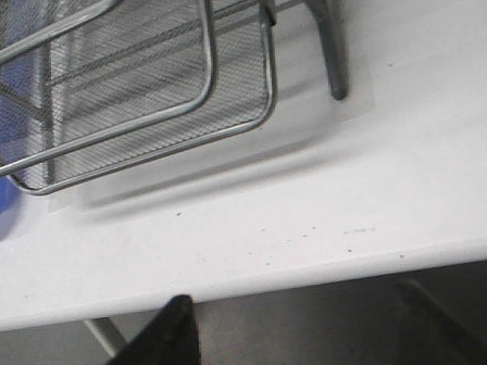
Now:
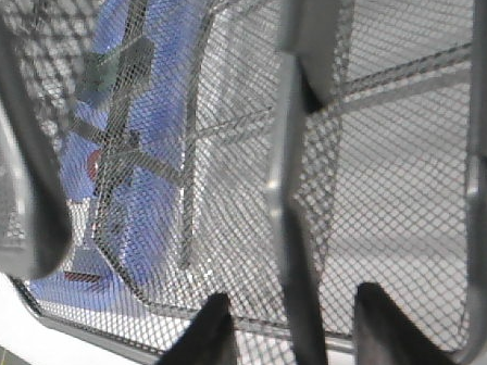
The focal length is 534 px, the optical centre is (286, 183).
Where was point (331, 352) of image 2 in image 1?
[185, 188]
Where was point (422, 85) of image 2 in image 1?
[227, 24]
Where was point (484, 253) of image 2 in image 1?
[268, 56]
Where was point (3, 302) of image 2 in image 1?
out of view
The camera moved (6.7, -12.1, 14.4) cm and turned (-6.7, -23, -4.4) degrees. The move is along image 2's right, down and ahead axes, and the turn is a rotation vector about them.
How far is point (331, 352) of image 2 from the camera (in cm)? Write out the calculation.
Match in image 1: (185, 188)
Lens distortion: small
Without the rotation = (185, 188) rotated by (6.7, 23, 4.4) degrees = (405, 125)
Parallax in y = 125 − 352 = -227 px
Pixels from centre = 125 − 183 = -58 px
Depth = (focal length × move down − pixels from centre × move ahead) / parallax = (534 × (-12.1) − (-58) × 14.4) / (-227) = (-6461.4 − (-835.2)) / (-227) = -5626.2 / (-227) = 24.8 cm
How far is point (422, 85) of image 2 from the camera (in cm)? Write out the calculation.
Match in image 1: (227, 24)
Lens distortion: small
Without the rotation = (227, 24) rotated by (6.7, 23, 4.4) degrees = (465, -52)
Parallax in y = -52 − 85 = -137 px
Pixels from centre = -52 − 183 = -235 px
Depth = (focal length × move down − pixels from centre × move ahead) / parallax = (534 × (-12.1) − (-235) × 14.4) / (-137) = (-6461.4 − (-3384)) / (-137) = -3077.4 / (-137) = 22.5 cm
